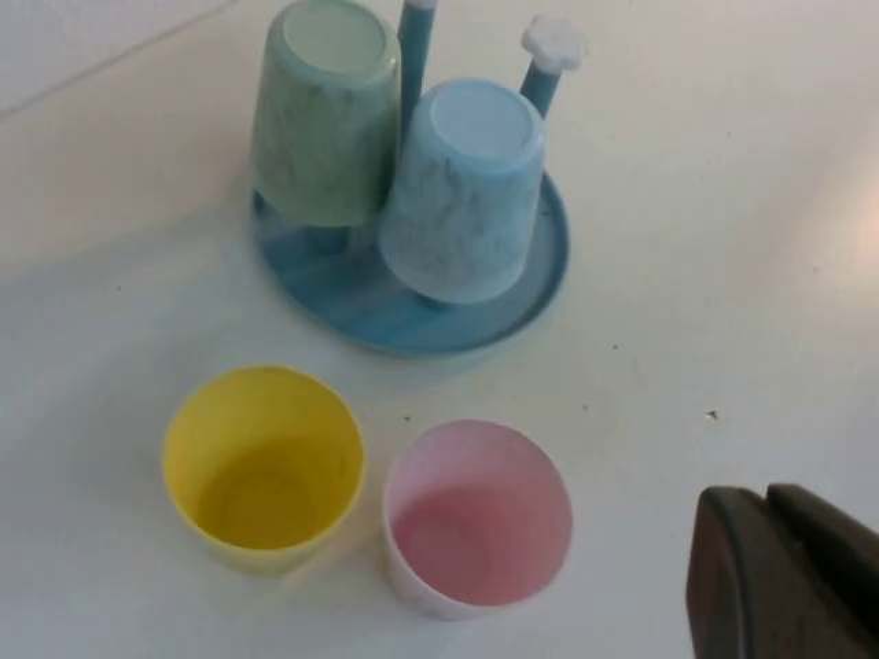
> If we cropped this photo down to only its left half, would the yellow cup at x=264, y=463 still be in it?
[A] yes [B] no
[A]
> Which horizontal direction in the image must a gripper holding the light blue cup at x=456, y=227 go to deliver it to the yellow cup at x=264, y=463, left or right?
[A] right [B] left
[B]
